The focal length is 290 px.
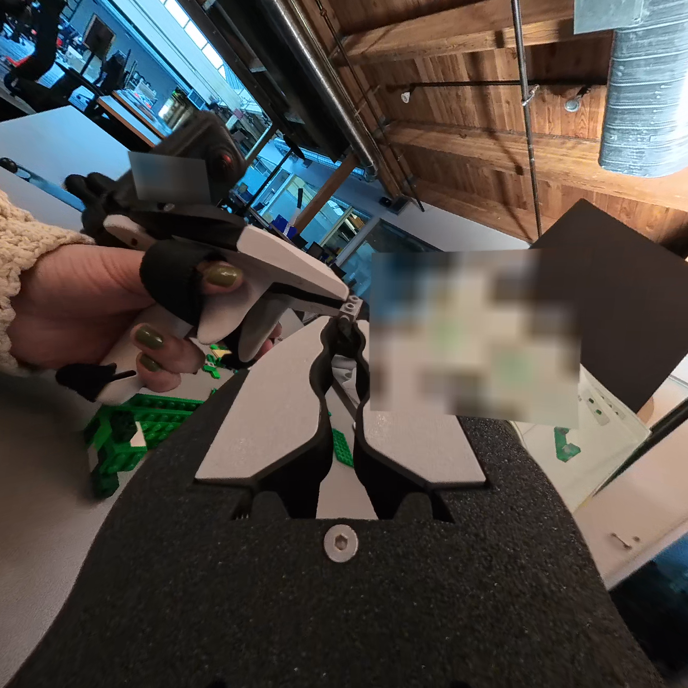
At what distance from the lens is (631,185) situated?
237.8 centimetres

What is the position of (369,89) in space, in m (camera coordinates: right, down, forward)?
(0.395, -3.975, 4.513)

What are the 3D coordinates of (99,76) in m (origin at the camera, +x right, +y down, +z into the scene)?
(-2.561, -2.801, 3.018)

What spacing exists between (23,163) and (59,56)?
163.19 inches

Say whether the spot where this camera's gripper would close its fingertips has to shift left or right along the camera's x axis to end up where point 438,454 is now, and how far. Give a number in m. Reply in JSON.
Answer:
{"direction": "right", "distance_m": 0.023}

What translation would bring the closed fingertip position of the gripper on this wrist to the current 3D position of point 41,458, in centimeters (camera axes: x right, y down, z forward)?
(-15.7, 6.9, 0.6)

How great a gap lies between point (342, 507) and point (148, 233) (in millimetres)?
292

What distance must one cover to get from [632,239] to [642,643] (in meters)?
3.888

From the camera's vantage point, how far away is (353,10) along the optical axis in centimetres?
356.9

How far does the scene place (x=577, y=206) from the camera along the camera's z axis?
1.763 ft

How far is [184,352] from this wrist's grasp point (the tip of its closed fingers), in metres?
0.092

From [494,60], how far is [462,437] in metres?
4.121

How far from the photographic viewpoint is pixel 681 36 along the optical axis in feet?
3.960

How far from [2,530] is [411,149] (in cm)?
562.1

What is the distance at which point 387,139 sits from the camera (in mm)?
4545

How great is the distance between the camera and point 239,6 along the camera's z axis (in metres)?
3.698

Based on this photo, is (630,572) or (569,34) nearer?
(569,34)

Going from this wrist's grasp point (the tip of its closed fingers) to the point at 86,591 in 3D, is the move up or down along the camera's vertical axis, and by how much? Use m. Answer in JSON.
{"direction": "down", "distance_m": 0.050}

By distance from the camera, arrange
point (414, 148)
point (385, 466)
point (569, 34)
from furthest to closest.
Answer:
point (414, 148) > point (569, 34) > point (385, 466)

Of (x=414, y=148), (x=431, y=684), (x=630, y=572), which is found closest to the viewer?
(x=431, y=684)

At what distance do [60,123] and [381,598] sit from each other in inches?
48.85

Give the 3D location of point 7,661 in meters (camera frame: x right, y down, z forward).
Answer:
(-0.115, 0.109, 0.099)

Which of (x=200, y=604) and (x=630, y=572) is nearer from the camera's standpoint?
(x=200, y=604)

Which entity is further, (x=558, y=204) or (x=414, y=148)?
(x=414, y=148)

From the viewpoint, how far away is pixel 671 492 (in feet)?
8.411

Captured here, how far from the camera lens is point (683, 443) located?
2.630 metres

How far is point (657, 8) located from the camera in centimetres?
118.9
